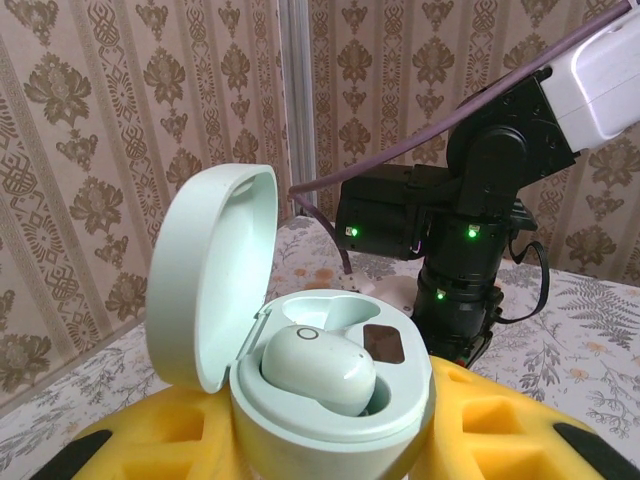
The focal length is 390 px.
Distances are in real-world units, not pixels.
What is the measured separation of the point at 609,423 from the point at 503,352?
11.4cm

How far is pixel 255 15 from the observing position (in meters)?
0.644

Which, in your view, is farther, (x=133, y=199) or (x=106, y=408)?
(x=133, y=199)

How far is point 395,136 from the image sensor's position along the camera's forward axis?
711mm

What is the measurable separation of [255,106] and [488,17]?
394 mm

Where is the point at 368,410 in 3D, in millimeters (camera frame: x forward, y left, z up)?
(70, -8, -31)

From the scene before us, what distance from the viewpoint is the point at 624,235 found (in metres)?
0.589

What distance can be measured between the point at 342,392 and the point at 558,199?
670mm

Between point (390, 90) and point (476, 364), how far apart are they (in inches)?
18.62

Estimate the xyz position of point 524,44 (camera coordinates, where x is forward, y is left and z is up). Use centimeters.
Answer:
(55.4, -28.9, 28.2)

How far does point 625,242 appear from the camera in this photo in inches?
23.31

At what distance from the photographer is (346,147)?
2.535 feet

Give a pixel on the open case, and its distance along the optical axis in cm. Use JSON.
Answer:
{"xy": [340, 414], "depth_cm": 6.4}

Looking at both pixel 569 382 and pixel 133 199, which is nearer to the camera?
pixel 569 382

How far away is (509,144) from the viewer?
0.222 m

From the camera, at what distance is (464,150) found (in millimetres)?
243

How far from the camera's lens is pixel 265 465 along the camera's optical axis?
0.064 m

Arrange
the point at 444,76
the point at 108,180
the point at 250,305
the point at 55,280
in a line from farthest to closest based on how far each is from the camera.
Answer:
the point at 444,76, the point at 108,180, the point at 55,280, the point at 250,305
